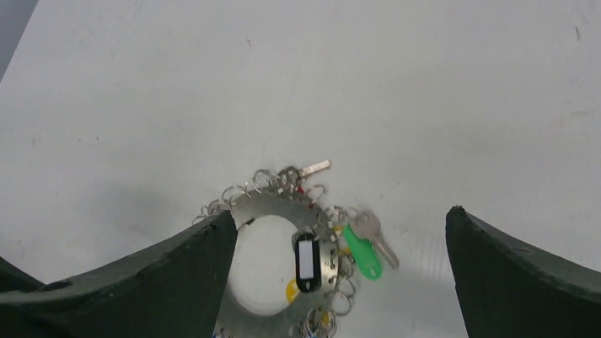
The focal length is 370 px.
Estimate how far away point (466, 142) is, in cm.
28.1
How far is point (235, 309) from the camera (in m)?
0.311
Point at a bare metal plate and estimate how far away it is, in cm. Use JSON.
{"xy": [249, 328], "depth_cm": 29.9}
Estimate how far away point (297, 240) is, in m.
0.307
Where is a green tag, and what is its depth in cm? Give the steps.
Location: (361, 246)
Edges: (354, 232), (375, 279)
Span in pixels = sqrt((375 - 354)**2 + (279 - 232)**2) = 51 px
Real span ~ 3.9 cm
Depth = focal length * real span / span in pixels = 370 * 3.9 / 51 = 28.3 cm
